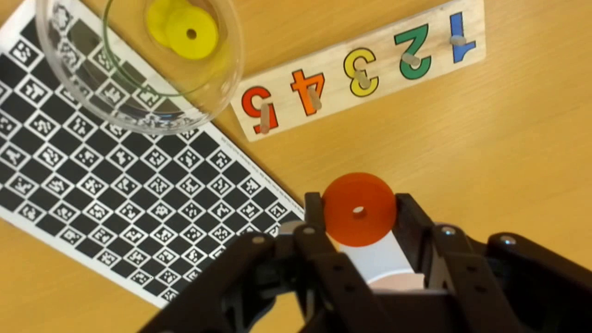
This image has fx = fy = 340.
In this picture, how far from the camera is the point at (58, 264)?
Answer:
~14.3 inches
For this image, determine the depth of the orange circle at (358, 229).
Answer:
~6.7 inches
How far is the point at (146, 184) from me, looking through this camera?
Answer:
~12.3 inches
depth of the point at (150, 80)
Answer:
~10.7 inches
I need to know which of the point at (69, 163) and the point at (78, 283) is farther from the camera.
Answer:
the point at (78, 283)
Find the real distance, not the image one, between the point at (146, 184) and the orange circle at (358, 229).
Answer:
~8.8 inches
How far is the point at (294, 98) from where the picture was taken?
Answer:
~11.3 inches
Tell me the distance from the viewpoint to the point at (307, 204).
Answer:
~6.0 inches
